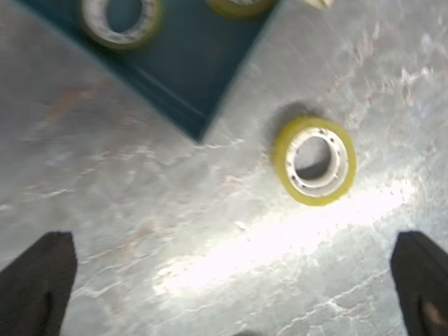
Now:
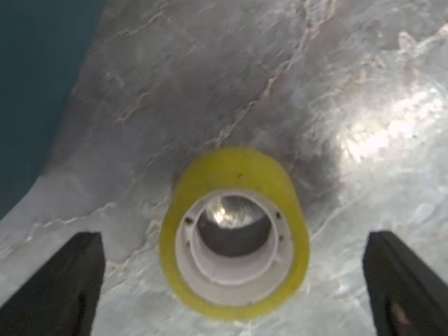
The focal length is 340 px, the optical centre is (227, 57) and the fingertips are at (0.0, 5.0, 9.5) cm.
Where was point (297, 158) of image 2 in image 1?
[346, 128]
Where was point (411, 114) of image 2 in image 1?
[404, 113]
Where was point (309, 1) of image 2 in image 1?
[359, 46]
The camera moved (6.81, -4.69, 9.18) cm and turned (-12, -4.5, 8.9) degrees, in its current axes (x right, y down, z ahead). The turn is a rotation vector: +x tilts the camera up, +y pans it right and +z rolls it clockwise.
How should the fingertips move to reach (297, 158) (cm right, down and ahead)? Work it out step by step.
In image 1: (346, 128)
Lens distortion: small
Corrected for the turn = (346, 128) rotated by (12, 4.5, -8.9) degrees = (379, 36)
Shift in y = 36 - 158 = -122 px
Pixels from centre = 36 - 57 = -21 px
Depth = (focal length * move down - pixels from centre * move ahead) / shift = (340 * (-4.69) - (-21) * 9.18) / (-122) = (-1594.6 - (-192.78)) / (-122) = -1401.82 / (-122) = 11.5 cm
Right of the camera ≈ 2.4 cm
Down from the camera ≈ 3.2 cm
Offset = (right, down, depth) - fingertips = (2.4, 3.2, 11.5) - (0.0, 5.0, 9.5) = (2.4, -1.8, 2.0) cm
Between the fingers? no
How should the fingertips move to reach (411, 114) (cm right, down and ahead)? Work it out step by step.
In image 1: (404, 113)
Lens distortion: small
Corrected for the turn = (404, 113) rotated by (12, 4.5, -8.9) degrees = (440, 11)
Shift in y = 11 - 114 = -103 px
Pixels from centre = 11 - 57 = -46 px
Depth = (focal length * move down - pixels from centre * move ahead) / shift = (340 * (-4.69) - (-46) * 9.18) / (-103) = (-1594.6 - (-422.28)) / (-103) = -1172.32 / (-103) = 11.4 cm
Right of the camera = (x - centre x) * depth / focal length = (411 - 227) * 11.4 / 340 = 6.2 cm
Down from the camera = (y - centre y) * depth / focal length = (114 - 57) * 11.4 / 340 = 1.9 cm
Offset = (right, down, depth) - fingertips = (6.2, 1.9, 11.4) - (0.0, 5.0, 9.5) = (6.2, -3.1, 1.9) cm
Between the fingers? no
